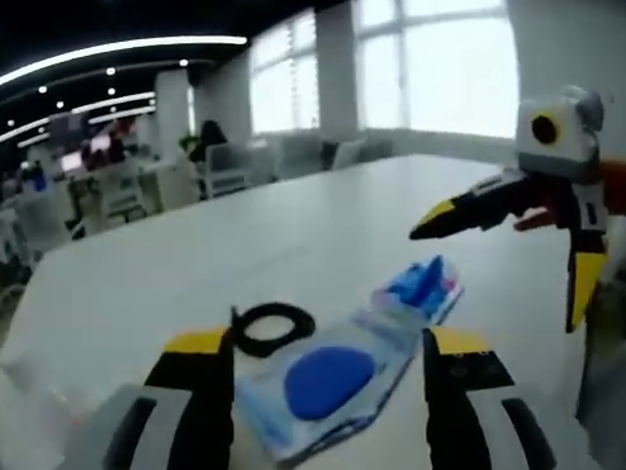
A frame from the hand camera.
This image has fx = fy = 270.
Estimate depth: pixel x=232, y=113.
Roughly 4.73 meters.
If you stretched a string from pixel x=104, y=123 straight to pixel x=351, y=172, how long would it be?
That's roughly 5.62 meters.
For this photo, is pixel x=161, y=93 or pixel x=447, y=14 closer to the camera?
Pixel x=447, y=14 sits closer.
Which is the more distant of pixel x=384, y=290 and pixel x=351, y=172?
The farther one is pixel x=351, y=172.
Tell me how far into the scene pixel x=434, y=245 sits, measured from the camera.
I'd say 0.55 meters.
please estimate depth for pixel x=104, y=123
About 3.99 meters from the camera.
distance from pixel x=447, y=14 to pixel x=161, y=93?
~5.18 meters
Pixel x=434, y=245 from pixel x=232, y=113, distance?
5.16 meters or so.
